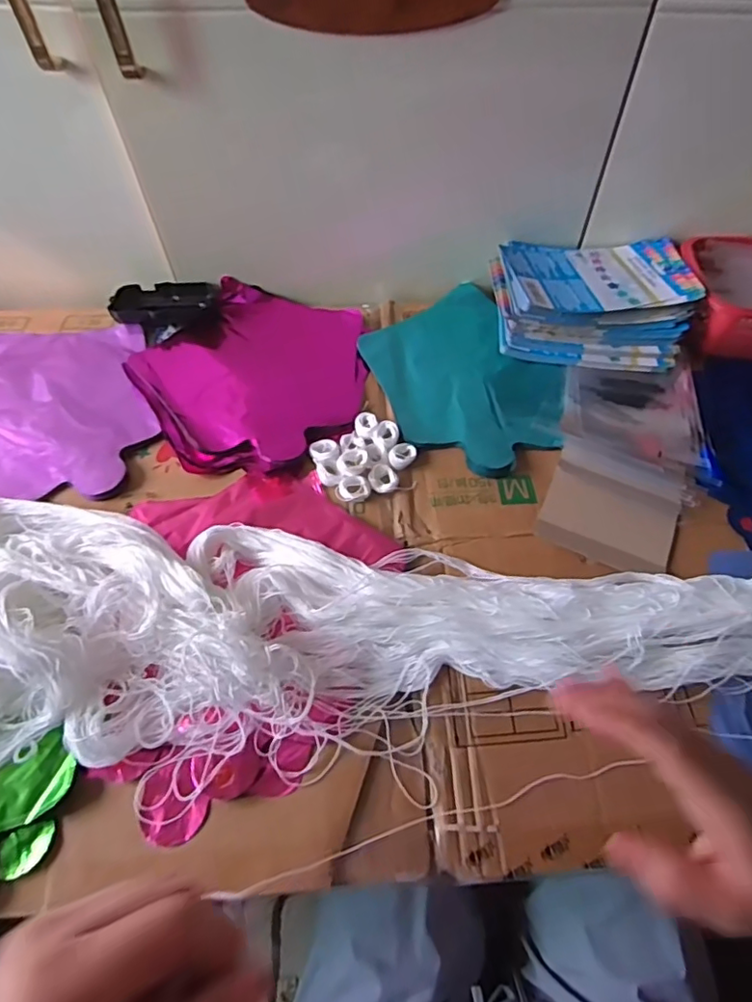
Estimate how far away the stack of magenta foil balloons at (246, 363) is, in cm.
59.6
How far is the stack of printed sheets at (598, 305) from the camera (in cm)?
62.9
